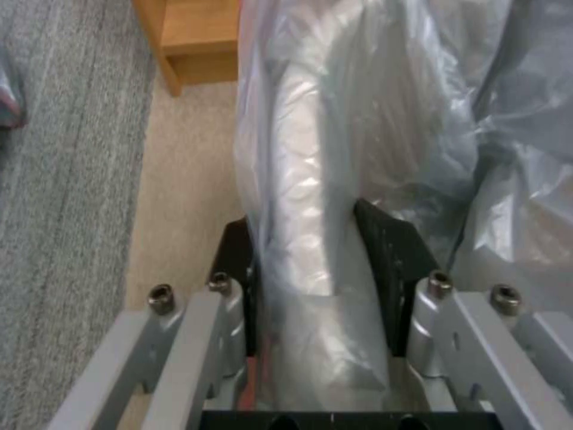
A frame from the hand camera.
is the spot at pixel (x=52, y=156) closer than 20 centimeters to the camera

no

How distant is the spot at pixel (x=180, y=278) from the spot at pixel (x=67, y=46)? I need it in centimeters.

37.3 centimeters

Estimate the camera's range to the spot at pixel (x=180, y=278). I need it in centimeters.

34.4 centimeters

Identify the one closer to the camera: the spot at pixel (x=67, y=46) or the spot at pixel (x=120, y=226).

the spot at pixel (x=120, y=226)

Looking at this photo, would you say the spot at pixel (x=62, y=58) is nearer to the camera than the spot at pixel (x=55, y=377)?

no

What is the depth value of the spot at pixel (x=34, y=316)? I need it in centimeters.

34.1 centimeters

